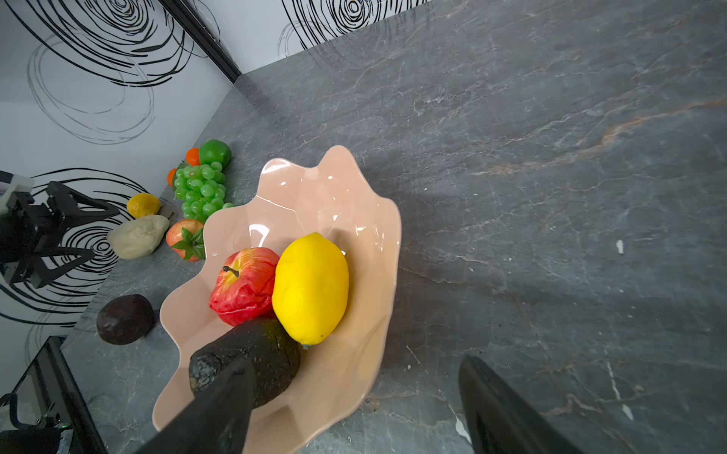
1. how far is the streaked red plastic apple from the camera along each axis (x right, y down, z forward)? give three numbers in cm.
(-9.3, 5.7, 20.6)
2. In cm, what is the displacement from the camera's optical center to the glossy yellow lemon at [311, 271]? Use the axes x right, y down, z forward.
(-3.3, 3.3, 19.3)
